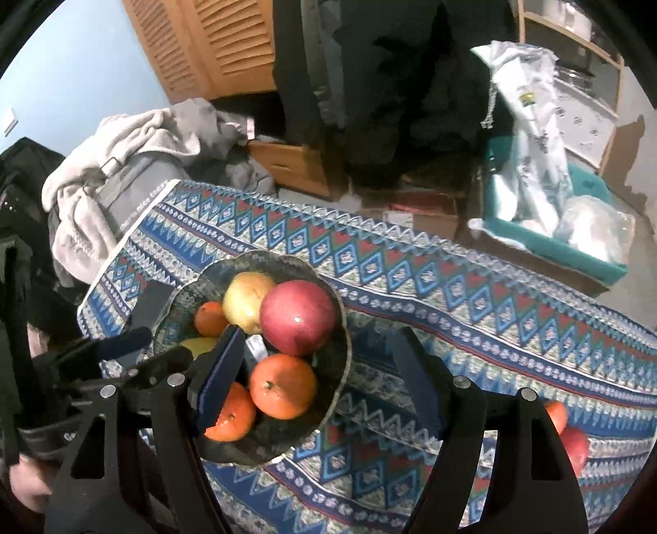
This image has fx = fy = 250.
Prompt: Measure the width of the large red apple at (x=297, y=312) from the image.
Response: ~69 mm

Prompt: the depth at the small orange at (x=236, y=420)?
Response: ~197 mm

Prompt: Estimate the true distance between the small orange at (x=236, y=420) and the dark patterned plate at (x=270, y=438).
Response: ~42 mm

